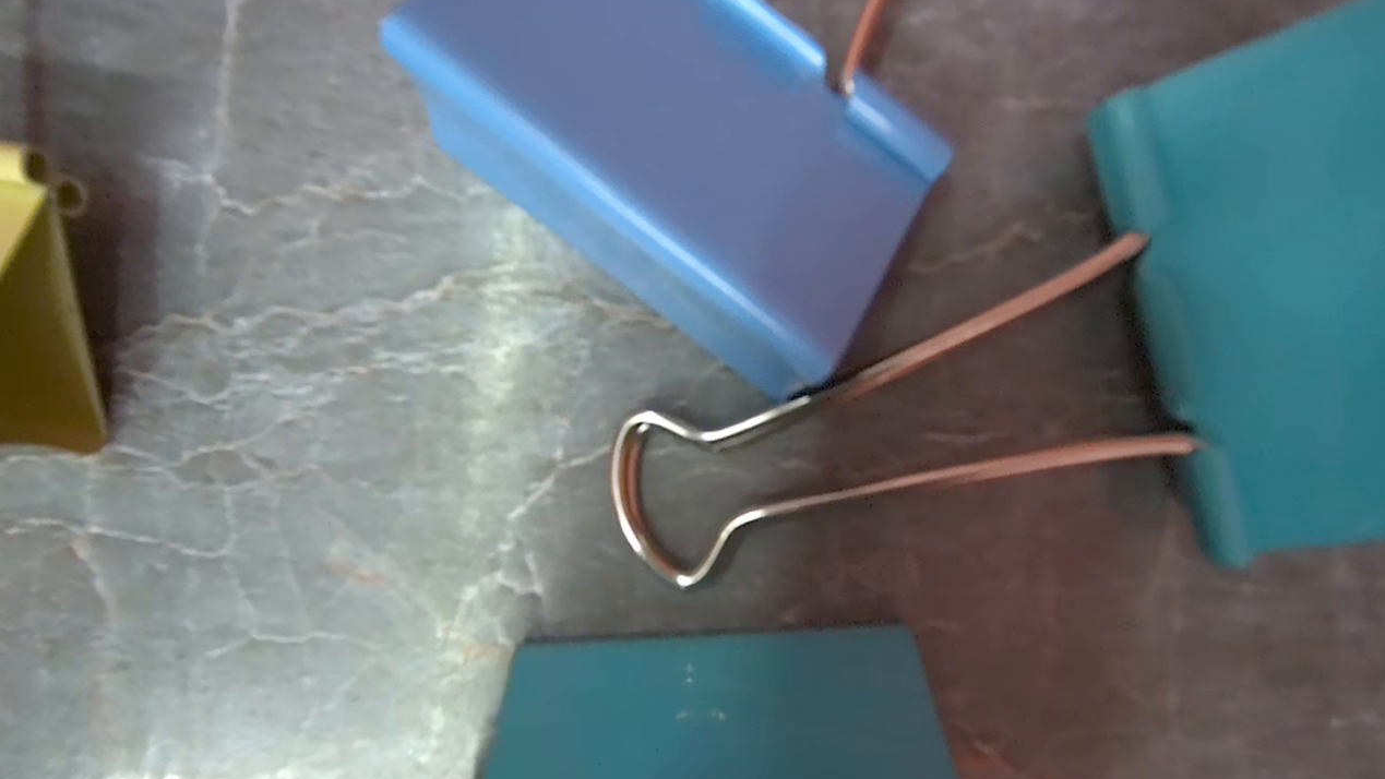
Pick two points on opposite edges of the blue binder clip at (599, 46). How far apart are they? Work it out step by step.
Physical size ≈ 5.0 cm
Edges: (390, 16), (881, 87)
Apparent size = √((881 − 390)² + (87 − 16)²) = 496 px
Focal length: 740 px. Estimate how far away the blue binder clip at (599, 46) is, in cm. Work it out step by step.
Distance from the camera = focal length × physical size / apparent size = 740 × 5.0 / 496 = 7.5 cm
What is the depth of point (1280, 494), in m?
0.08
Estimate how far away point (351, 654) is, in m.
0.10
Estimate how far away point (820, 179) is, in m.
0.08
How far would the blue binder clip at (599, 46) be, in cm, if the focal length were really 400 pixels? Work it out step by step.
Distance from the camera = focal length × physical size / apparent size = 400 × 5.0 / 496 = 4.0 cm
